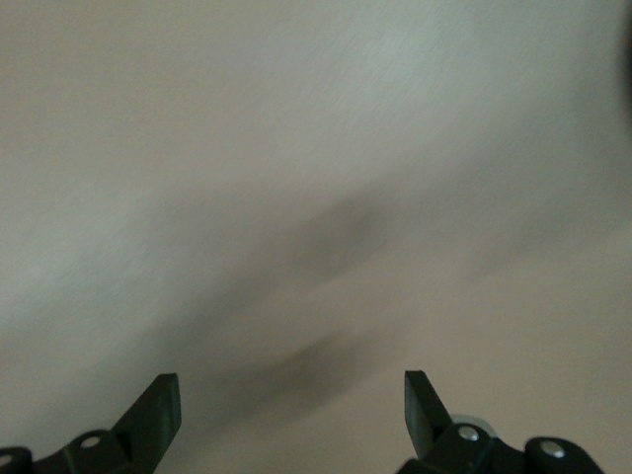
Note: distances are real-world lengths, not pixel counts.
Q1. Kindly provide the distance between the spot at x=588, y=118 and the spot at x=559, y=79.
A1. ~1.1 inches

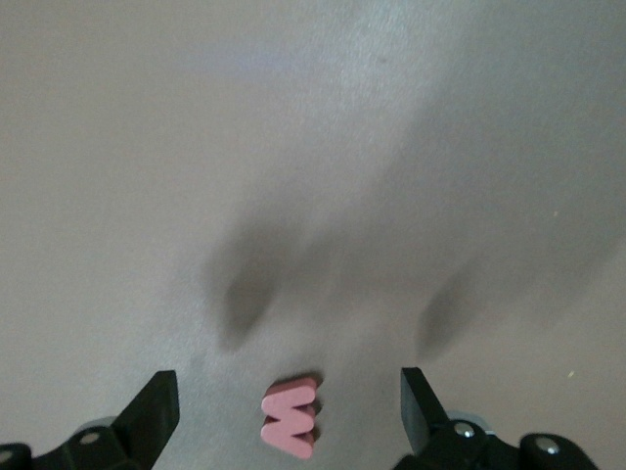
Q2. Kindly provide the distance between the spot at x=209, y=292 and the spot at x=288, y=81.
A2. ~3.9 inches

